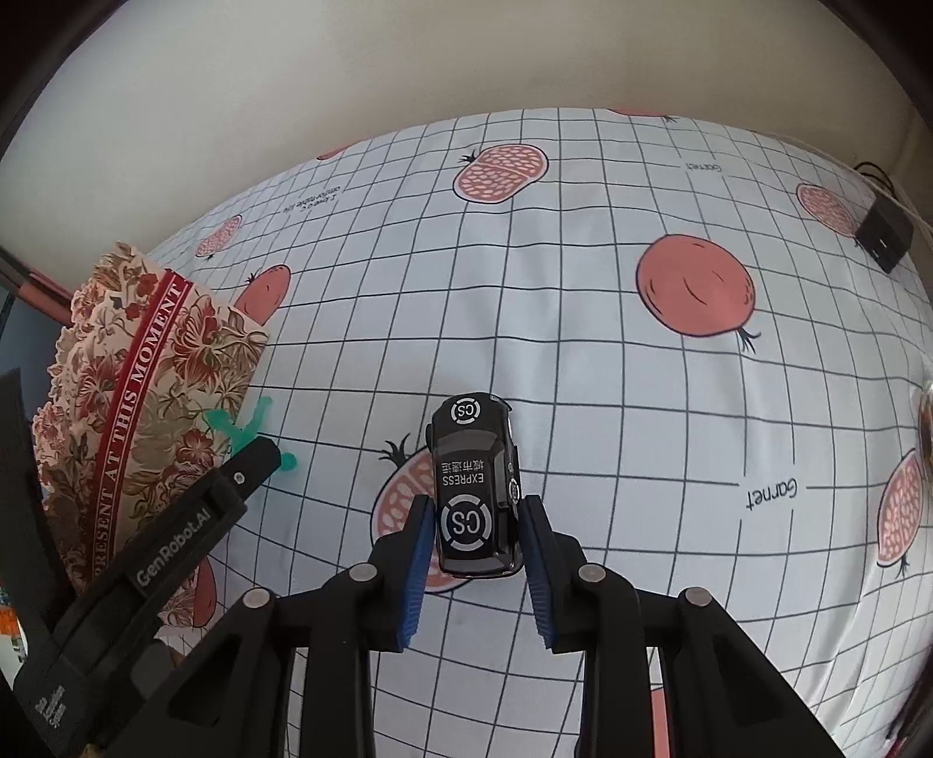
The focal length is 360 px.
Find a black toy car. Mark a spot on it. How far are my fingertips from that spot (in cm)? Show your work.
Where the fingertips would meet: pixel (475, 510), depth ≈ 12.9 cm
Black toy car: pixel (476, 489), depth ≈ 11.1 cm
Ahead = object depth − fingertip depth = 11.1 − 12.9 = -1.8 cm
Right of the fingertips ≈ 0.0 cm
Down from the fingertips ≈ -1.2 cm
Straight-line distance = √(ahead² + right² + down²) = √((-1.8)² + 0.0² + (-1.2)²) = 2.2 cm
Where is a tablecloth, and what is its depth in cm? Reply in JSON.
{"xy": [583, 292], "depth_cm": 16.0}
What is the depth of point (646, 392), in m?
0.139
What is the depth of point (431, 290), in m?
0.184
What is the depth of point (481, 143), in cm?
21.8
